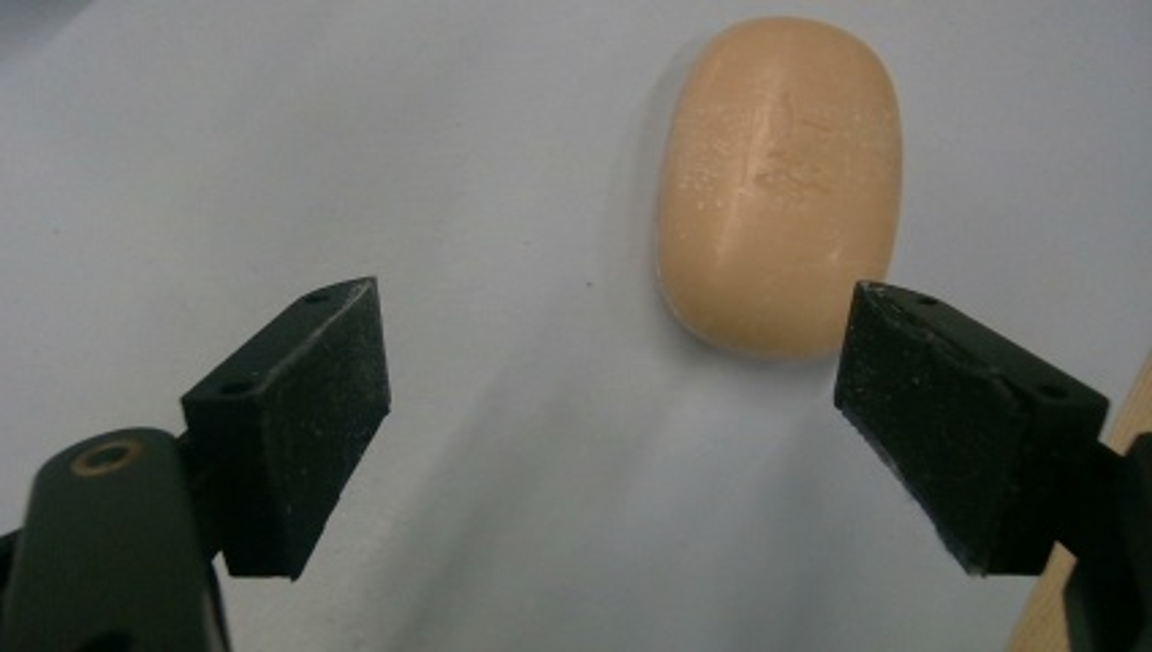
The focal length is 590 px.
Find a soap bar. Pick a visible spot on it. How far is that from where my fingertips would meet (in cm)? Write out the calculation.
Where the fingertips would meet: pixel (602, 300), depth ≈ 10.8 cm
Soap bar: pixel (781, 156), depth ≈ 13.5 cm
Ahead = object depth − fingertip depth = 13.5 − 10.8 = 2.7 cm
Right of the fingertips ≈ 4.2 cm
Down from the fingertips ≈ -3.4 cm
Distance = √(ahead² + right² + down²) = √(2.7² + 4.2² + (-3.4)²) = 6.0 cm
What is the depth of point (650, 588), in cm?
13.9
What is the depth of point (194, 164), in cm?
16.4
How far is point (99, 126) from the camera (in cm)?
16.6
